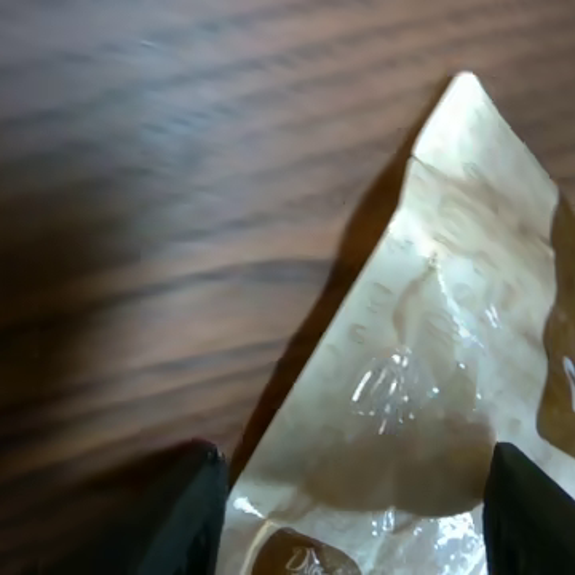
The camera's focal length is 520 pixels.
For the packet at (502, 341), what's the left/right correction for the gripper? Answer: Right by 3.3 cm.
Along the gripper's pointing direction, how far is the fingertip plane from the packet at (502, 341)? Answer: 1.9 cm.
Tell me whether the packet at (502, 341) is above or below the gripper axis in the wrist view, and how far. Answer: Up by 1.6 cm.
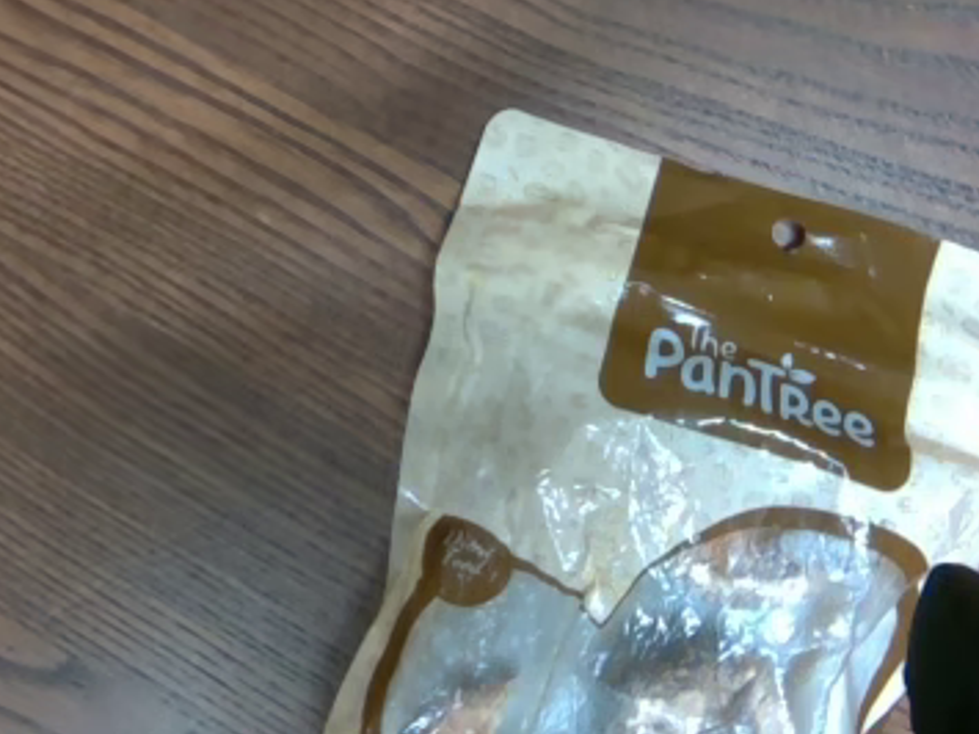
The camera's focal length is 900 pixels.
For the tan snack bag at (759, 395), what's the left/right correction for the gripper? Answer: Right by 7.5 cm.
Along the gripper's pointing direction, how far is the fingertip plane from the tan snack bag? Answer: 9.8 cm.
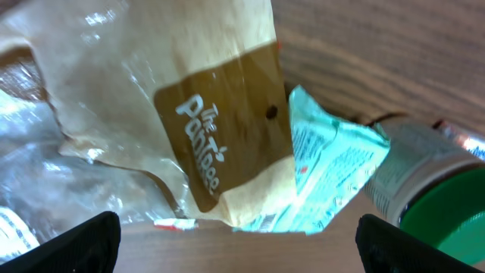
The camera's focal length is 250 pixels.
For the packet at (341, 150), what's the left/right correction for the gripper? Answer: Right by 6.0 cm.
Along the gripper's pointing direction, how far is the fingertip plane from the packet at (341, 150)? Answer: 5.8 cm.
